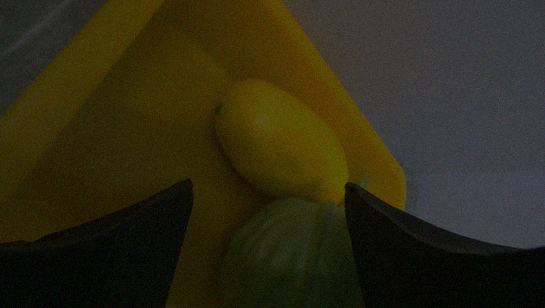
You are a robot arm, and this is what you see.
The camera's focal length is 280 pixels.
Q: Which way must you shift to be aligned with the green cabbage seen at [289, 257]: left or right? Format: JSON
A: {"estimate": "right"}
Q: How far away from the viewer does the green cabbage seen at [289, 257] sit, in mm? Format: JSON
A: {"estimate_mm": 147}
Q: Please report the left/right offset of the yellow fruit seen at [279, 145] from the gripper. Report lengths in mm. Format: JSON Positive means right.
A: {"right_mm": 7}
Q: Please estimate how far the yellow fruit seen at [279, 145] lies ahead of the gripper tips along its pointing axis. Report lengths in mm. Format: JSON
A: {"estimate_mm": 28}
